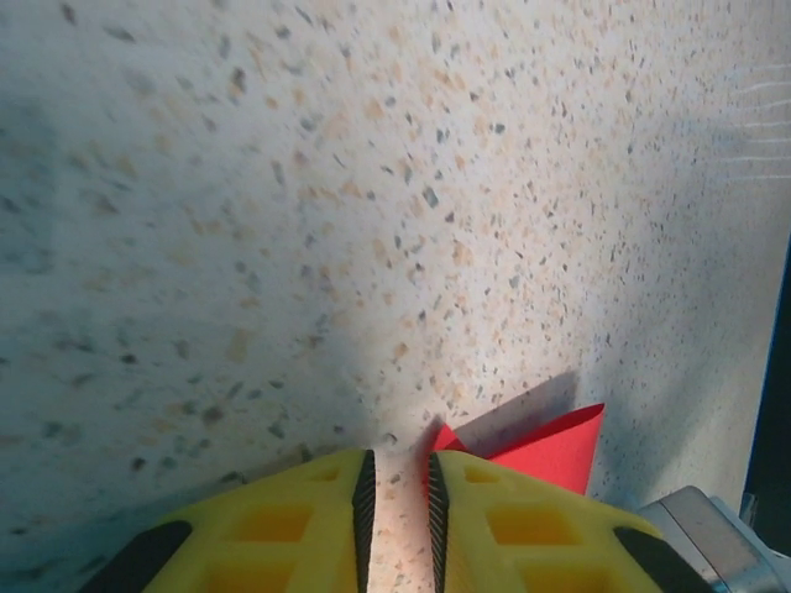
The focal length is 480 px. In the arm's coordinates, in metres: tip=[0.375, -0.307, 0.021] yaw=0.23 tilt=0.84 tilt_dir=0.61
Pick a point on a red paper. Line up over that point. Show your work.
Red paper: pixel (556, 451)
Where the gripper would land: (368, 454)
Offset right in the picture ≈ 0.059 m
Offset up in the picture ≈ -0.018 m
Picture right, in the arm's axes = (cos(yaw), sin(yaw)) = (cos(0.23), sin(0.23)) = (0.974, 0.228)
Picture up, in the arm's axes = (-sin(yaw), cos(yaw)) = (-0.228, 0.974)
Move = offset right × picture right + offset up × picture up = 0.059 × (0.974, 0.228) + (-0.018) × (-0.228, 0.974) = (0.062, -0.004) m
New position = tip + move = (0.375, -0.307) + (0.062, -0.004) = (0.437, -0.311) m
Distance to move = √(0.062² + (-0.004)²) = 0.062 m
Lined up to begin with (within 0.02 m)? 0.062 ≥ 0.02, so no
